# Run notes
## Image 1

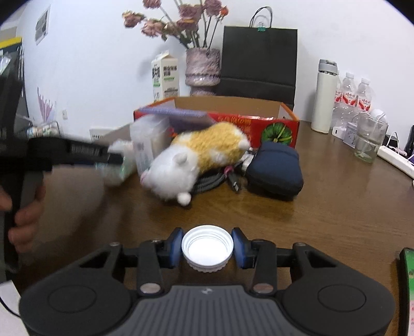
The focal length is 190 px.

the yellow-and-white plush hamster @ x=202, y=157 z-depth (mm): 229
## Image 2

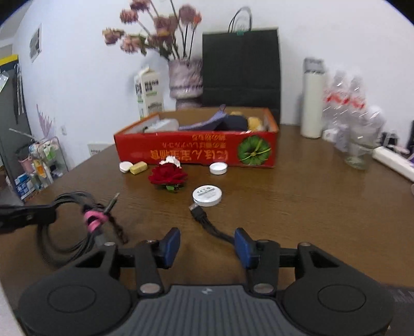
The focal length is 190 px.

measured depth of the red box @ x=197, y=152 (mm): 347
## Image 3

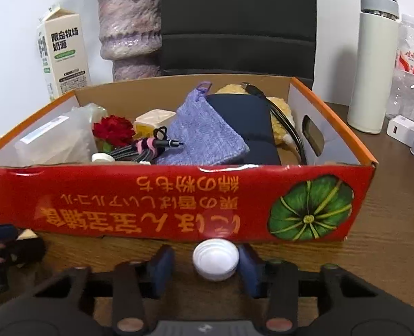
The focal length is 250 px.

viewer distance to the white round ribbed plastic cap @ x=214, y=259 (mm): 151
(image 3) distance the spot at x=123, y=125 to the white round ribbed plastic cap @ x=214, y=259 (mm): 207
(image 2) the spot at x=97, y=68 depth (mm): 808
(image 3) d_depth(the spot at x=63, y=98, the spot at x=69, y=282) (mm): 238
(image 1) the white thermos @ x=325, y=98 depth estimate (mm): 447
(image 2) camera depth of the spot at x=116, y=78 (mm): 809
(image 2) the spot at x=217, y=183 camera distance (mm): 307
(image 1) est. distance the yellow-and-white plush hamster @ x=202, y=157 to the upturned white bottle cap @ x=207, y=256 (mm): 141
